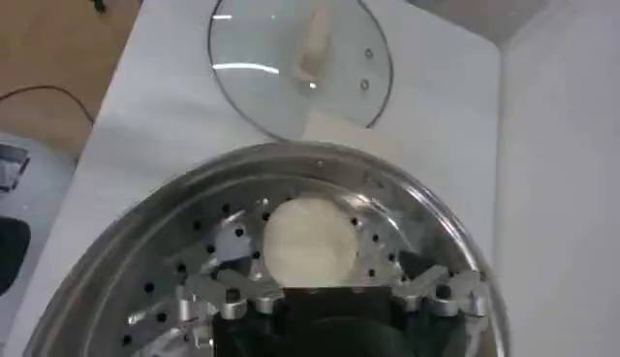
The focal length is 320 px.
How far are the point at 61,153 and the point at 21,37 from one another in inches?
21.82

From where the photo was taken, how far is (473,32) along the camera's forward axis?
1.999ft

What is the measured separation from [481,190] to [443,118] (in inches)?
5.36

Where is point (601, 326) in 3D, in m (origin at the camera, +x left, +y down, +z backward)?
(-0.333, 0.165, -0.361)

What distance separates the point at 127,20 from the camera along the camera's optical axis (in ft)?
3.806

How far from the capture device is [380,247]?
0.934ft

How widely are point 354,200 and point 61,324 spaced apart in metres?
0.208

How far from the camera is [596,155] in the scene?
40.7 centimetres

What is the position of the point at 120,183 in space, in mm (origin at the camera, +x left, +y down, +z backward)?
(228, 1, -372)

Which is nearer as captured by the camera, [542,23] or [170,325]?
[170,325]

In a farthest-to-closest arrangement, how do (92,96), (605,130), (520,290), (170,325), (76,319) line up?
(92,96) → (520,290) → (605,130) → (170,325) → (76,319)

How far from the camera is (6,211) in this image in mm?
714

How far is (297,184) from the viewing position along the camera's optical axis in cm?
26.4

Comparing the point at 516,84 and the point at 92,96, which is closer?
the point at 516,84

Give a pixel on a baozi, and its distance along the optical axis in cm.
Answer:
[309,243], 21.9 cm

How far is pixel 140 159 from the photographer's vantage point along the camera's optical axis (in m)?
0.384

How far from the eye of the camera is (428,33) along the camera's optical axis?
1.872 feet

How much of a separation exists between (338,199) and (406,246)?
7.7 centimetres
